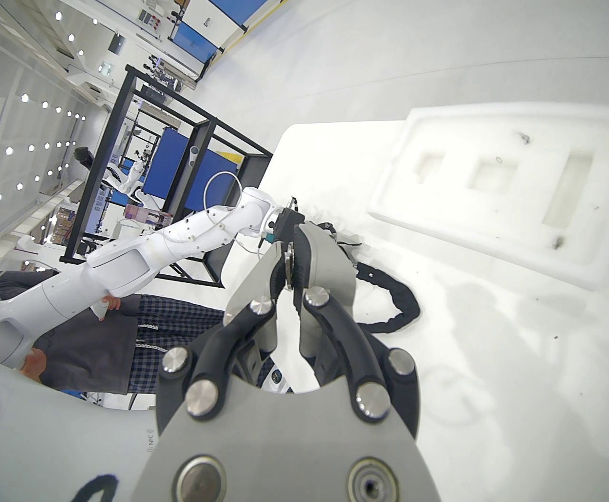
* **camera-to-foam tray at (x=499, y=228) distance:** 27.1 cm
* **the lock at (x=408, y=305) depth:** 34.2 cm
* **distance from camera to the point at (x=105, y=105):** 486.9 cm
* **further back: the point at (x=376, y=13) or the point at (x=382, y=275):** The point at (x=376, y=13)
